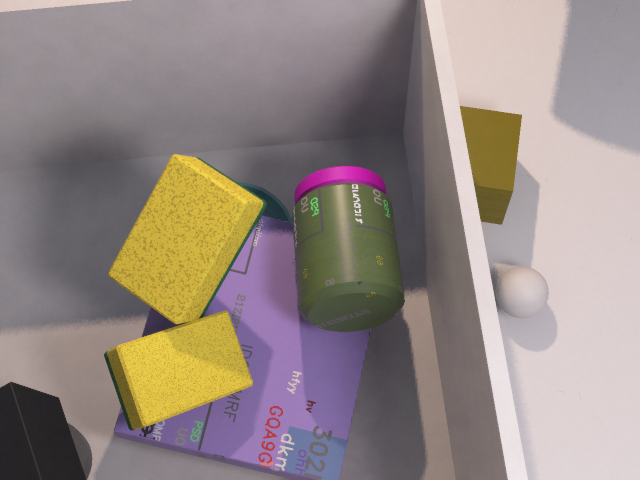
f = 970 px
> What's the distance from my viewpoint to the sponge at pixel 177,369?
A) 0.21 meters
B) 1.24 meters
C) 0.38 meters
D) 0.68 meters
D) 0.68 meters
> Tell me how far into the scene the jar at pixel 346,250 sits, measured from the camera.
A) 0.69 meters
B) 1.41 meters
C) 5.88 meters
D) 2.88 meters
A) 0.69 meters
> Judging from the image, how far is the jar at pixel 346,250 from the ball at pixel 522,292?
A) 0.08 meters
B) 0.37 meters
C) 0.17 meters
C) 0.17 meters
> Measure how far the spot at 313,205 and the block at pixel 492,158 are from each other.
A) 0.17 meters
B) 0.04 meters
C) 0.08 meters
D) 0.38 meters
A) 0.17 meters
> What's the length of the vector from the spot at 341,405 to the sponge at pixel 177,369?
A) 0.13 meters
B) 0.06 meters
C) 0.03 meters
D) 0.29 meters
A) 0.13 meters
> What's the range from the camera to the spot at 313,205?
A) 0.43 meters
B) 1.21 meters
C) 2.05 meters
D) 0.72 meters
D) 0.72 meters
